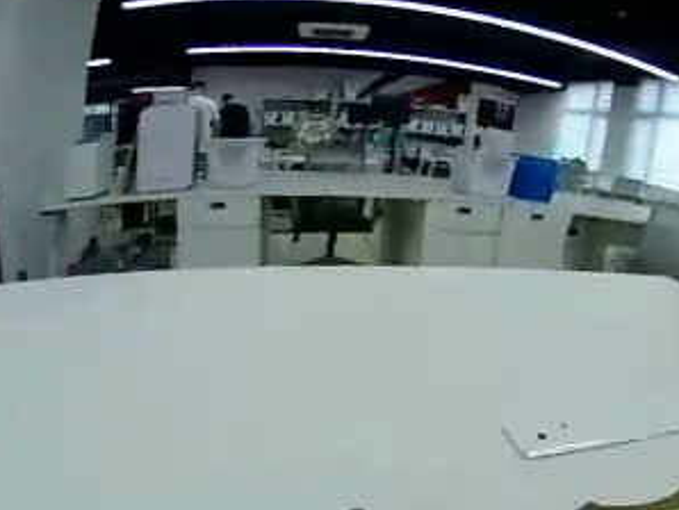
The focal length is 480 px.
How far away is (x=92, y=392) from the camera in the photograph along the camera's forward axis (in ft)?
1.57

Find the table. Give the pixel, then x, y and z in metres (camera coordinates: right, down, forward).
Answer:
[78, 436], at (-0.269, 0.152, 0.399)

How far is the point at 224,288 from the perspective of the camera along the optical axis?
812mm

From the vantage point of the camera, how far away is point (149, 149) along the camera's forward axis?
2136 millimetres

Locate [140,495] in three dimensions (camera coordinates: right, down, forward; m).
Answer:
(-0.173, 0.174, 0.328)

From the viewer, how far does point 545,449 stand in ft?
1.24

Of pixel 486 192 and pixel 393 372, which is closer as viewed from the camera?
pixel 393 372

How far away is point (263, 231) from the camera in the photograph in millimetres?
2349

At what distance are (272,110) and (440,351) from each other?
19.388 ft

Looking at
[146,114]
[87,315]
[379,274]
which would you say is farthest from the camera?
[146,114]

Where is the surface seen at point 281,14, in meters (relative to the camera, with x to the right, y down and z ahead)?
(-0.929, -3.029, 5.558)

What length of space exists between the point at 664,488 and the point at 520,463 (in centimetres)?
13.5

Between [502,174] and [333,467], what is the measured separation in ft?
7.73

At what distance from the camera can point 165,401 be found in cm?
46.4

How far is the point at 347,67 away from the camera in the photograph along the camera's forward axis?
6.35m

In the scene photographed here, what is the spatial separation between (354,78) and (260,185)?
4.55 meters

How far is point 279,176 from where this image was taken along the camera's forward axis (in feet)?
8.89

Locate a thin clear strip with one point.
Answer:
(618, 431)

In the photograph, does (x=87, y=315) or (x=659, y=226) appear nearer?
(x=87, y=315)
